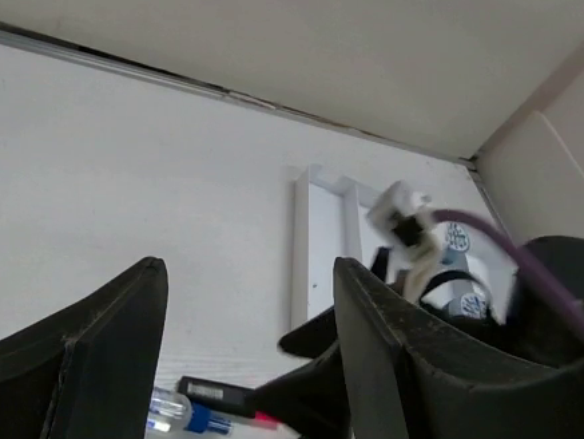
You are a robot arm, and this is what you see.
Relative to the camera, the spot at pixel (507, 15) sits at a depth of 80.7 centimetres.
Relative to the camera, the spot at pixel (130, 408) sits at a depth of 11.0 centimetres.
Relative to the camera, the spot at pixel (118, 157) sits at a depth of 58.8 centimetres.
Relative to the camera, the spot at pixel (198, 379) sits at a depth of 47.0 centimetres.
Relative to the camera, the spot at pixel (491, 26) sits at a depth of 81.7 centimetres.
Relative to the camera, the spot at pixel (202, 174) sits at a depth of 64.1 centimetres.
